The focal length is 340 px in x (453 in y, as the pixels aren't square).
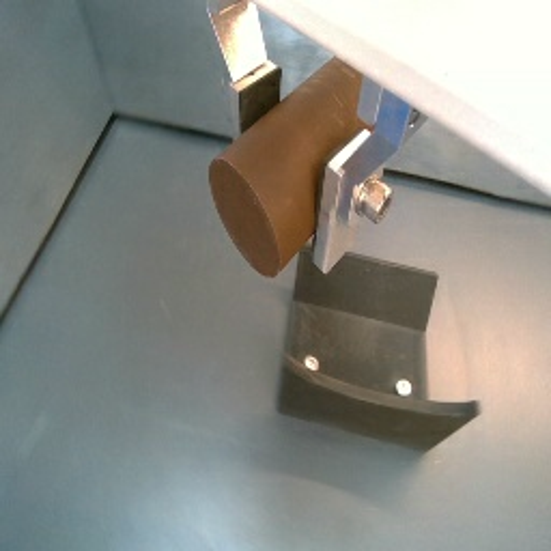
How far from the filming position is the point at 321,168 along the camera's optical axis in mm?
131

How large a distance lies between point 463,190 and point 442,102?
37.1cm

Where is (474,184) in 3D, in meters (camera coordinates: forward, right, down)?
(0.371, 0.228, -0.078)

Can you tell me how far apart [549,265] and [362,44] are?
1.244ft

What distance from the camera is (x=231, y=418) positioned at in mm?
269

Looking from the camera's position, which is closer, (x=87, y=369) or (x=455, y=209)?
(x=87, y=369)

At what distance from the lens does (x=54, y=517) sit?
0.24m

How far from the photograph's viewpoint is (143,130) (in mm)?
409

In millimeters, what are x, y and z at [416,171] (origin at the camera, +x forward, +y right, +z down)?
(376, 165, -90)

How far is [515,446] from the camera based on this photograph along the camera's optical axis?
0.869 feet

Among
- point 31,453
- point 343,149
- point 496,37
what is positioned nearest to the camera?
point 496,37

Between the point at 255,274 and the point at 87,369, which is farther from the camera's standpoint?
the point at 255,274

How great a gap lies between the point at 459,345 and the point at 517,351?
2.05 inches

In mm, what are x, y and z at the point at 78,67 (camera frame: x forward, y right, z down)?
(381, -218, -180)

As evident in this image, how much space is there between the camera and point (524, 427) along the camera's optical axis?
0.27m

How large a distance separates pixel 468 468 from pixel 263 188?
0.810ft

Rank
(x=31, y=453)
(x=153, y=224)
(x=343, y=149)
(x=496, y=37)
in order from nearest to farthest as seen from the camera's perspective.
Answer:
(x=496, y=37)
(x=343, y=149)
(x=31, y=453)
(x=153, y=224)

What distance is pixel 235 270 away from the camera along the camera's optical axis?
32.8cm

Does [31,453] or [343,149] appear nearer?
[343,149]

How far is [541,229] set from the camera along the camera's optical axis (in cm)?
36.1

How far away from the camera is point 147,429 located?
0.26 m

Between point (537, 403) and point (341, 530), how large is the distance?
0.19 metres

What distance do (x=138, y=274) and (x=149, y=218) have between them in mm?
53
